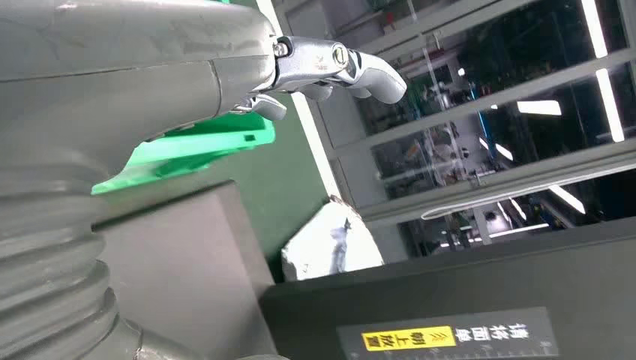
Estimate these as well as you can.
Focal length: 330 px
Query: How much distance separates the camera from the point at (268, 304)?
Result: From the lens, the point at (268, 304) is about 356 mm away.
Query: Give the depth of the point at (357, 316) relative to the camera.
Result: The distance from the camera to the point at (357, 316) is 318 mm.
Query: Where along the depth axis is the point at (503, 287), counting from the camera?
Result: Relative to the camera, the point at (503, 287) sits at a depth of 262 mm.
Query: Compute the depth of the point at (438, 322) in camera coordinates.
Result: Measured from the camera, the point at (438, 322) is 288 mm away.
Query: what is distance of the point at (325, 309) to the camera
Result: From the lens, the point at (325, 309) is about 330 mm away.
Query: Determine whether the point at (596, 277) is positioned at a distance of less than 490 mm from the camera. Answer yes or no.
Result: yes
Query: Depth reading at the point at (415, 334)?
Result: By my estimate, the point at (415, 334) is 299 mm from the camera.
